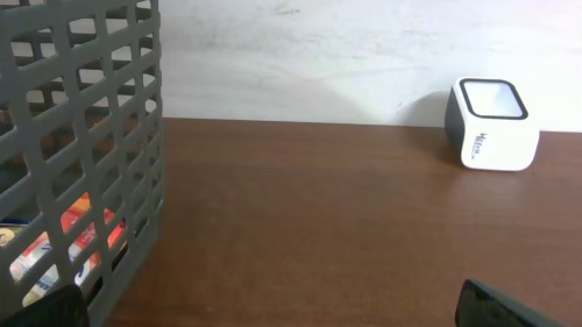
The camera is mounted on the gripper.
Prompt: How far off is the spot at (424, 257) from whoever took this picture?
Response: 35.9 cm

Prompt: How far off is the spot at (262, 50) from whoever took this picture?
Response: 58.9 cm

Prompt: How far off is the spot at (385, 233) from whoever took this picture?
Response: 38.8 cm

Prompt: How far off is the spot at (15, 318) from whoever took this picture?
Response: 7.0 cm

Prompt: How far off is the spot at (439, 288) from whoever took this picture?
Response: 32.6 cm

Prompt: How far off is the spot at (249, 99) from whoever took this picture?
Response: 62.8 cm

